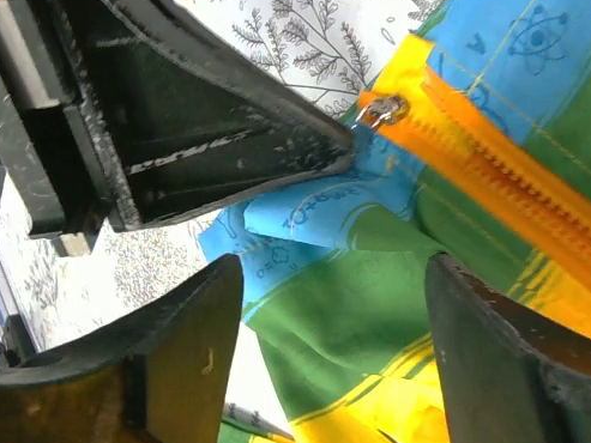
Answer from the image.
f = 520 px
- Would a gripper moving from the slider at 383,111 to the zipper at 566,229 need to go leftward in the frame?
- no
- Suppose this photo were printed on window glass so it reads correctly from indoors. Seen from indoors, is the zipper at 566,229 to the left or right of the slider at 383,111?
- right
- Scrolling through this picture from its lower end, which of the zipper at 566,229 or the slider at 383,111 do you come across first?
- the zipper
